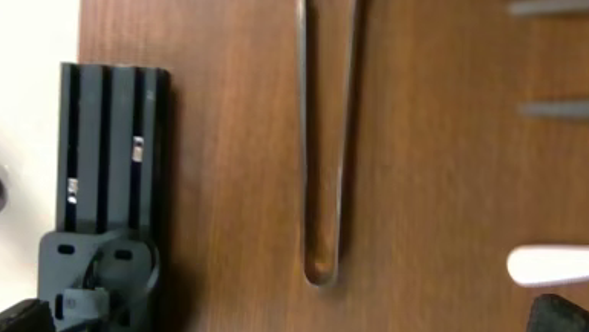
Depth of the spot at <461, 288> from the viewer?
=> 30.6 cm
Please tell me the depth of the spot at <361, 195> as seen from the camera.
=> 30.6 cm
How far is the spot at <146, 28> from me, looking through this camera?
=> 30.8 cm
Please give distance of the spot at <445, 173> from the spot at <146, 28>.
=> 20.6 cm
From this vantage point, how far off is the spot at <164, 192>?
=> 31.4 cm
Tell me how far into the scene the spot at <465, 326> sits, measured from the camera.
=> 30.7 cm
Determine whether the spot at <445, 173> is positioned at a distance of less than 20 cm from the camera. Reply YES or NO.
=> NO
